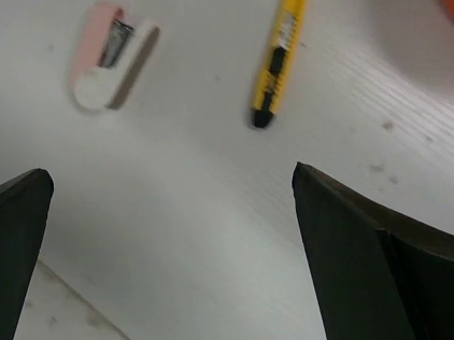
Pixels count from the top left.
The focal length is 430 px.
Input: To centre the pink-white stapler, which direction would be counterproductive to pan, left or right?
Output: right
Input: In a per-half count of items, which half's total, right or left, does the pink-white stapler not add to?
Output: right
